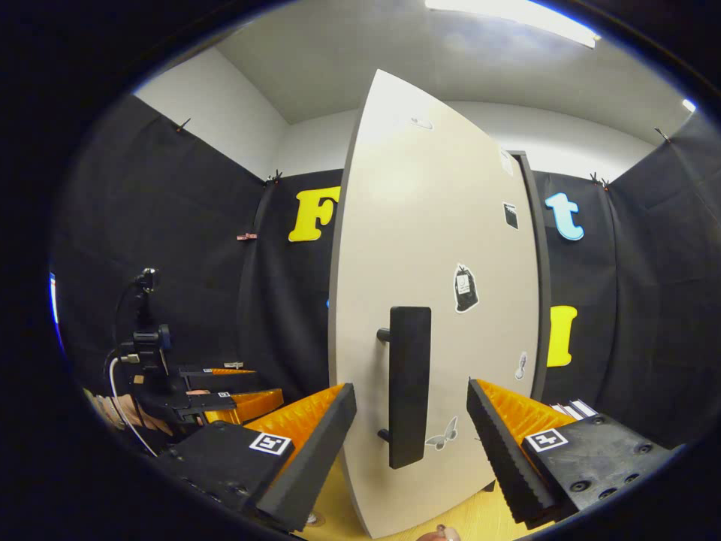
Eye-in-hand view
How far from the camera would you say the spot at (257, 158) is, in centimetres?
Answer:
140.0 centimetres
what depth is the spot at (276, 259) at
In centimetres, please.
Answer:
106.1 centimetres
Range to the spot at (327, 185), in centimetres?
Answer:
107.9 centimetres
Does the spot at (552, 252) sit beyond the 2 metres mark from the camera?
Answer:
No
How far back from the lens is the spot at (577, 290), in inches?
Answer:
24.9 inches
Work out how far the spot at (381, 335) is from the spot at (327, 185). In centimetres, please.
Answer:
106.0 centimetres
